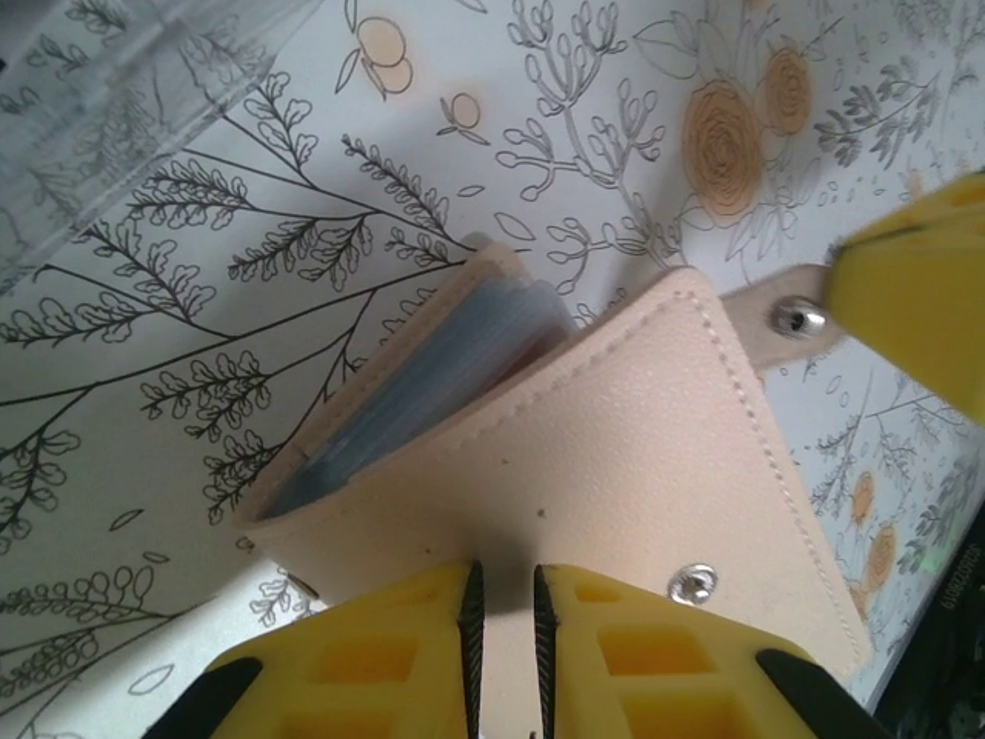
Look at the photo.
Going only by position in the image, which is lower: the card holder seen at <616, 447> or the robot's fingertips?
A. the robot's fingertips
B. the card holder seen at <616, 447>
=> A
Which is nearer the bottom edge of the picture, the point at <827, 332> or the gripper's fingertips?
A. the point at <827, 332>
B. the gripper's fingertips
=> B
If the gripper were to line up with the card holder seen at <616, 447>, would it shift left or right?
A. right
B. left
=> A
